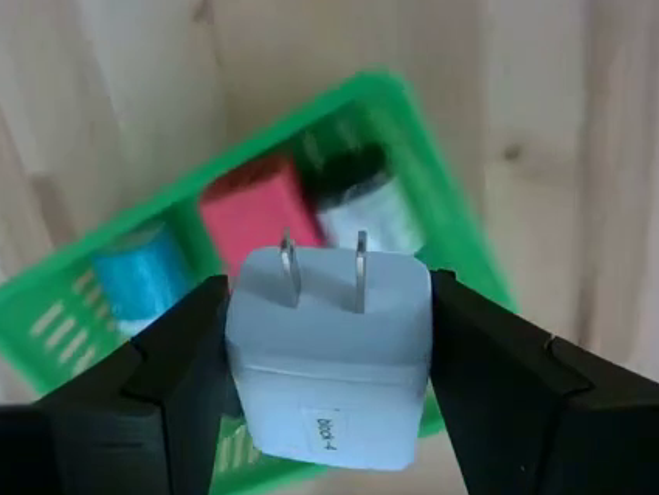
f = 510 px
(1) Find the true width of the white plug charger.
[A] 3.5 centimetres [B] 7.1 centimetres
Solution: A
(2) Let me know the depth of the white plug charger.
[A] 13.6 centimetres [B] 8.6 centimetres
Solution: B
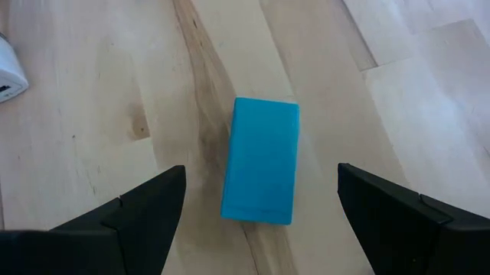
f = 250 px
(3) Find the true width of the light blue block.
[A] 3.6 centimetres [B] 1.8 centimetres [C] 0.9 centimetres
Solution: A
(4) Let me know the depth of the light blue block.
[A] 5.6 centimetres [B] 3.7 centimetres [C] 8.6 centimetres [D] 13.2 centimetres
Solution: D
